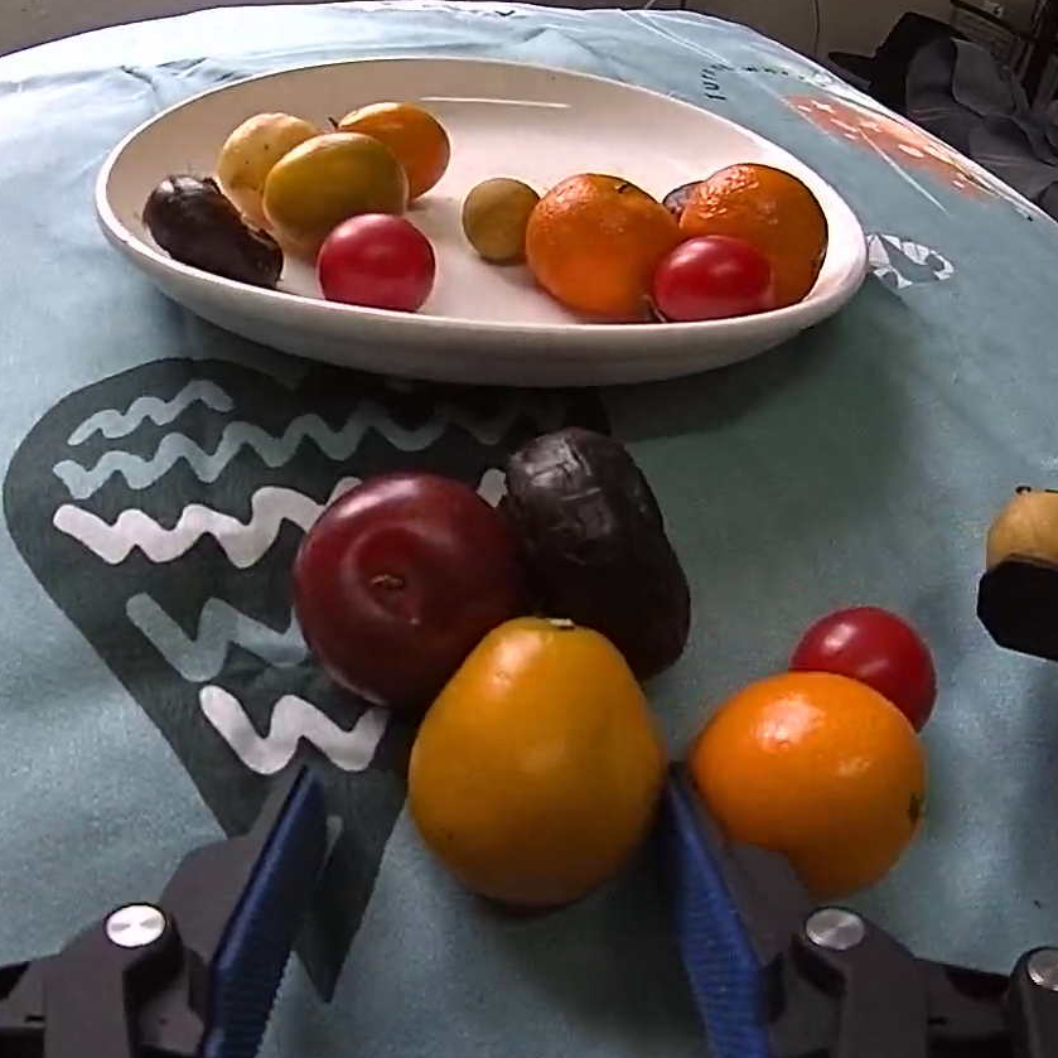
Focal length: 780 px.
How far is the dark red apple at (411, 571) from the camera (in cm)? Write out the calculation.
Real size ≈ 3.6 cm
Endpoints: (320, 662), (483, 501)
Apparent size = √((483 − 320)² + (662 − 501)²) = 229 px
Depth = focal length × real size / apparent size = 780 × 3.6 / 229 = 12.3 cm
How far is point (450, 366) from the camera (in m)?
0.161
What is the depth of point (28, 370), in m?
0.179
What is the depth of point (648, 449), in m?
0.183
